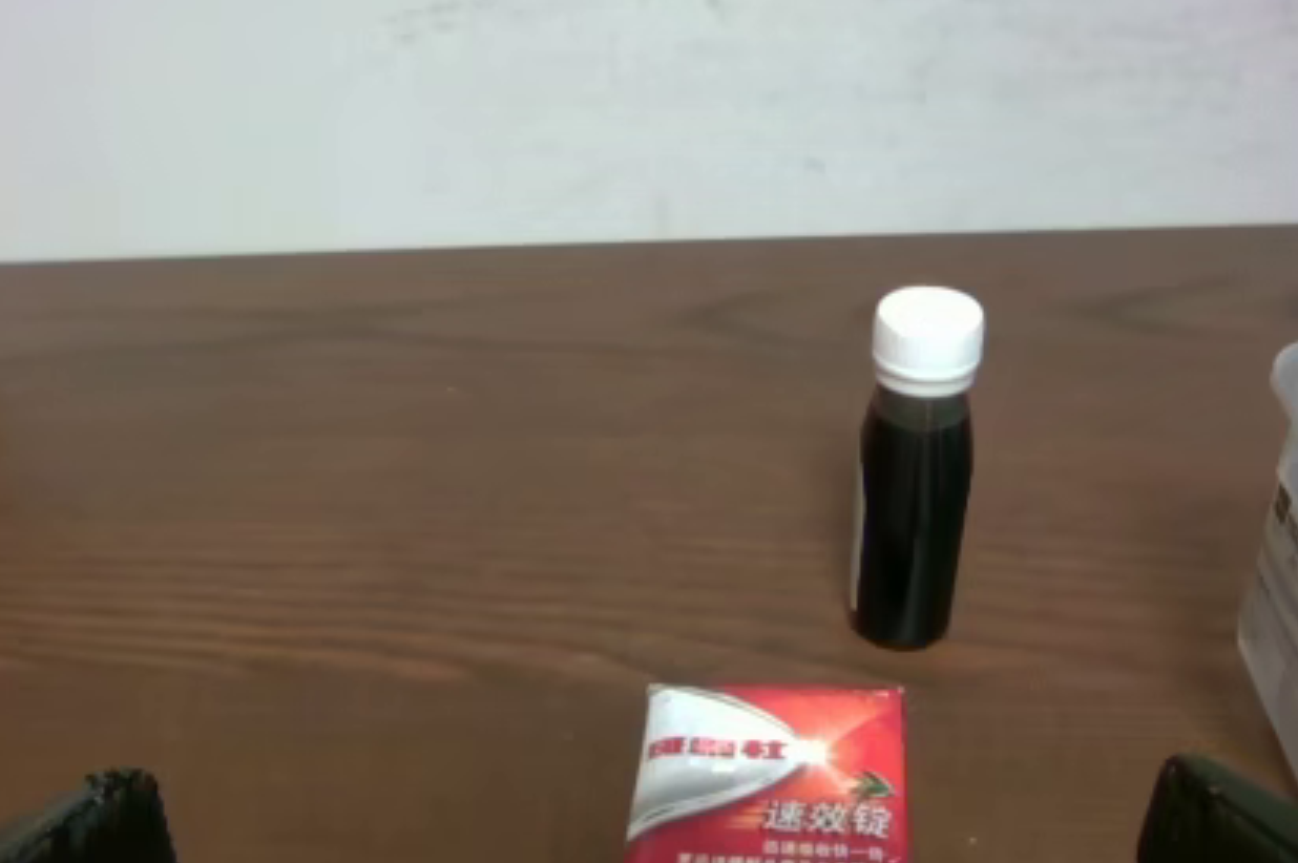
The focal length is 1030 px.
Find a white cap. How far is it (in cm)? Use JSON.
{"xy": [927, 319], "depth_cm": 28.0}
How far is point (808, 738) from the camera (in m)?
0.259
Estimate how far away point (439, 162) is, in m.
0.597
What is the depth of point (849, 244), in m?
0.592
